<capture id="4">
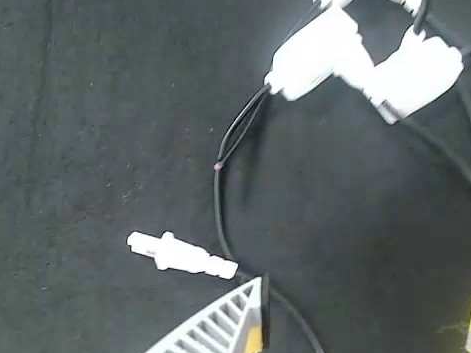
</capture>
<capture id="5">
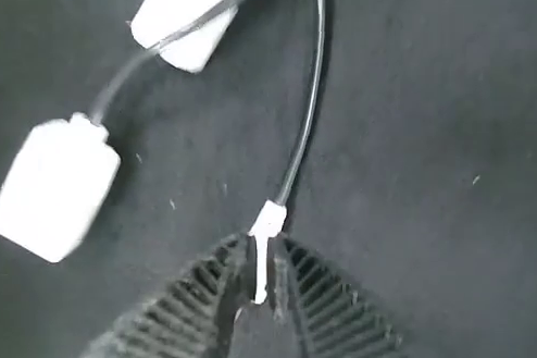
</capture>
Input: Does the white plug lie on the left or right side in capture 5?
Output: Left
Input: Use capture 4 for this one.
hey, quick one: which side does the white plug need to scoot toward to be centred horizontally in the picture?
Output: Left
